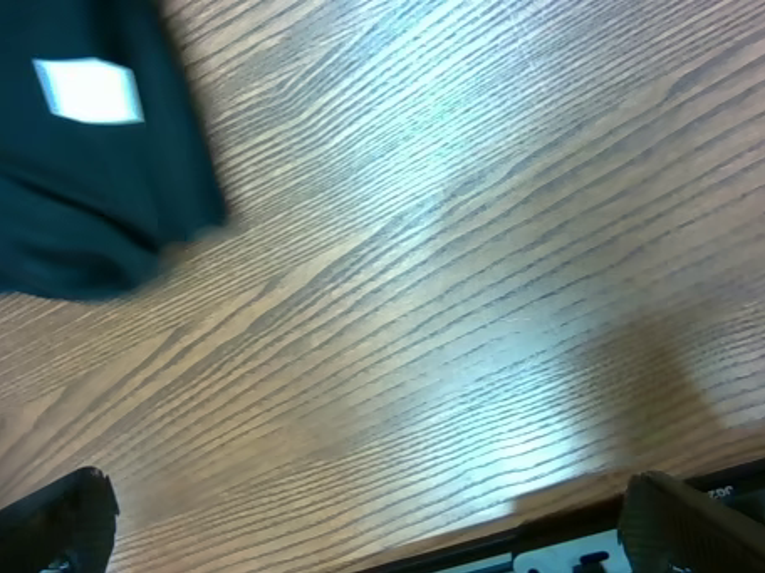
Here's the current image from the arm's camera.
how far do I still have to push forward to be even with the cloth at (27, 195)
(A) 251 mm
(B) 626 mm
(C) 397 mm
(A) 251 mm
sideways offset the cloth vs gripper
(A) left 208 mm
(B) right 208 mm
(A) left 208 mm
